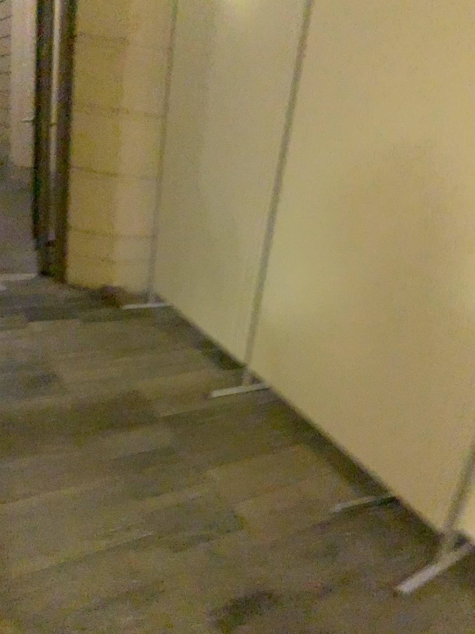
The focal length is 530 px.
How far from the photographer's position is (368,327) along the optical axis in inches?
75.7

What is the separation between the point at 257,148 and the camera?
8.09ft

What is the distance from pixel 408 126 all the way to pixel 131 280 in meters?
2.54

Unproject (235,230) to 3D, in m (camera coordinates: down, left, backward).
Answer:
(-0.40, 0.01, -2.67)

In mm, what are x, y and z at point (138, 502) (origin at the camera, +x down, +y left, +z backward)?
(662, 337, -1805)

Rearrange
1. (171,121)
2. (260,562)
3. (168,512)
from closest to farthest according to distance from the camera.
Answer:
(260,562), (168,512), (171,121)

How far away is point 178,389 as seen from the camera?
8.54 feet

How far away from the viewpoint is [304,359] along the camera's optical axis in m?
2.26

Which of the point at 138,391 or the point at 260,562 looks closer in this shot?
the point at 260,562

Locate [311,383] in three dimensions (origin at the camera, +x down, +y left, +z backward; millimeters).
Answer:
(312, -318, -2221)

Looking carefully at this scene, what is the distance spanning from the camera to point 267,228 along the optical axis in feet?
8.01

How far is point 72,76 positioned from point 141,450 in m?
2.56

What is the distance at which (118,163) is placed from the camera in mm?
3521

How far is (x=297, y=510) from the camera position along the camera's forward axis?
1.89m

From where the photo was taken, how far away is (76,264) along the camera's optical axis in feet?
12.4

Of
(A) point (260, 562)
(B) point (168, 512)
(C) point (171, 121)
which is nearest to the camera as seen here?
(A) point (260, 562)

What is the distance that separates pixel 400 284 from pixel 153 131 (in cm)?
230

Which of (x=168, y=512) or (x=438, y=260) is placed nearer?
(x=438, y=260)

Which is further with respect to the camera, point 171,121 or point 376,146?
point 171,121

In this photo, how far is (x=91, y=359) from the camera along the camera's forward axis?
2758mm

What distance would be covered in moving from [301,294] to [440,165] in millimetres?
813

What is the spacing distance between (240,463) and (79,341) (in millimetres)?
1293

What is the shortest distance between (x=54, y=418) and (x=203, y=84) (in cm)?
189
